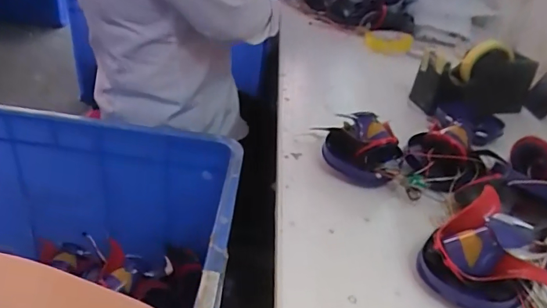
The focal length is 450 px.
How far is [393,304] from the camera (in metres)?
0.438

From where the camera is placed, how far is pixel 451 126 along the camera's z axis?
0.630 meters

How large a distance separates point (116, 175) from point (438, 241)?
0.492 metres

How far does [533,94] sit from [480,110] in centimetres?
19.3

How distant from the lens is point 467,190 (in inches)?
21.06

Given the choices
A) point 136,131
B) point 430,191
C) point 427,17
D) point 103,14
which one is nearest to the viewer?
point 430,191

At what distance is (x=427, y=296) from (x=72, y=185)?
0.559 meters

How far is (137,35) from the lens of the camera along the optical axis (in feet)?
2.532

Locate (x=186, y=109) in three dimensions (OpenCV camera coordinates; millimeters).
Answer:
(-174, -90, 897)

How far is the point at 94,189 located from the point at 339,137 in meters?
0.406

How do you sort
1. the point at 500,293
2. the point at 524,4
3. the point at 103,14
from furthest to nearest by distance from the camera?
the point at 524,4 > the point at 103,14 > the point at 500,293

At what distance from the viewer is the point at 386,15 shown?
3.791 feet

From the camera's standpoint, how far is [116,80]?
84.2cm

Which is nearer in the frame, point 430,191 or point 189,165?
point 430,191

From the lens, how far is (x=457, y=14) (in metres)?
1.251

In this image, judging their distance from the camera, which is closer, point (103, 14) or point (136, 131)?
point (136, 131)

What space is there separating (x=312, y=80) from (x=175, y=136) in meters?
0.283

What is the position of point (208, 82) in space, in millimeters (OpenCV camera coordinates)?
(-128, -140, 878)

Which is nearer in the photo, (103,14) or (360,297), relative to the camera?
(360,297)

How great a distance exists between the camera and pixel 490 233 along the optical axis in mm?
433

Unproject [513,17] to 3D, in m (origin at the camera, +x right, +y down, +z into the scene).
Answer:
(0.573, -0.325, 1.067)

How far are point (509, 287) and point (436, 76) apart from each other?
0.444m

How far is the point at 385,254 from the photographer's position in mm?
496
